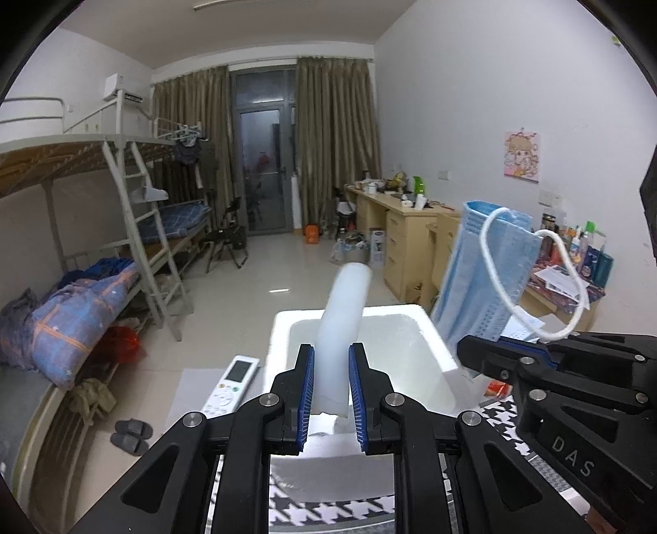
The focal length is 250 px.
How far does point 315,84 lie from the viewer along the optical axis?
272.5cm

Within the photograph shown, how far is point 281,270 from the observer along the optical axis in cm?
264.6

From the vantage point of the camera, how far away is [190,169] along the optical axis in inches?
115.01

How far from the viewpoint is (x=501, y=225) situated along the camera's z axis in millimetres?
92

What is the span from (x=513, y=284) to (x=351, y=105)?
3.875 meters

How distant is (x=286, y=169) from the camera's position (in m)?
3.405

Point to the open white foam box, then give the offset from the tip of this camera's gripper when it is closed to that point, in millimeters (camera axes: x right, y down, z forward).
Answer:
(283, 328), offset (-50, 11, 136)

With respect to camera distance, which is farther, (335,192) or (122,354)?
(335,192)

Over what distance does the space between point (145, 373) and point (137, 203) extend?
1.212 metres

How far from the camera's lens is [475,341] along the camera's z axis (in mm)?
119

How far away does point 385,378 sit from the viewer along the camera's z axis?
0.094 metres

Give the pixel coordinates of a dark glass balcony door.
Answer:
(263, 164)

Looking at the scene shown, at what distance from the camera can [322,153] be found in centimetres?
321.0

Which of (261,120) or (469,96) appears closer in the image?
(469,96)

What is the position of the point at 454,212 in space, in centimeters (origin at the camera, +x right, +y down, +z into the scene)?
(97.7, -58.0, 176.7)

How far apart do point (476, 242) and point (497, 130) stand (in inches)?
71.35

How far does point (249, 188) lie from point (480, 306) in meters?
3.883

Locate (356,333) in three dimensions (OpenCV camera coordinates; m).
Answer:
(0.014, 0.026, 0.135)

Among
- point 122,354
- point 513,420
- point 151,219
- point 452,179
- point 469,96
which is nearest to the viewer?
point 513,420
